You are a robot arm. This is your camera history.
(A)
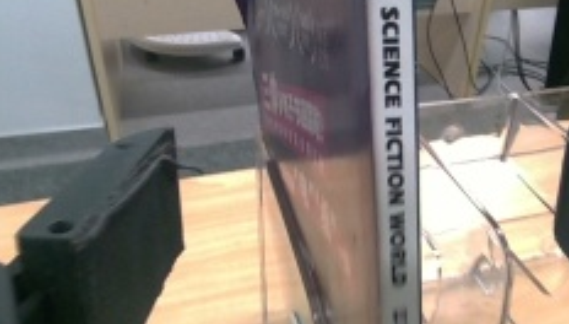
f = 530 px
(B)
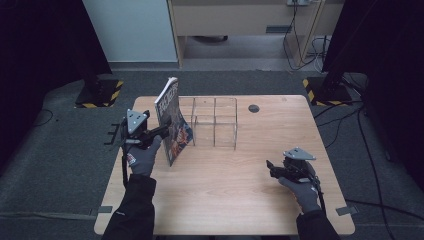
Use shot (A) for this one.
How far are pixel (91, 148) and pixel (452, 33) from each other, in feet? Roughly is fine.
4 feet.
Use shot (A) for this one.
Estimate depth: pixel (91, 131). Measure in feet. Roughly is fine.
5 feet.
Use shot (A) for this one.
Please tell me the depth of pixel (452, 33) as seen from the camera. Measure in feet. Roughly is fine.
5 feet.
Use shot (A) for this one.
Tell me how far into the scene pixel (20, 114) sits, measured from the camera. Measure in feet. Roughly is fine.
5 feet.
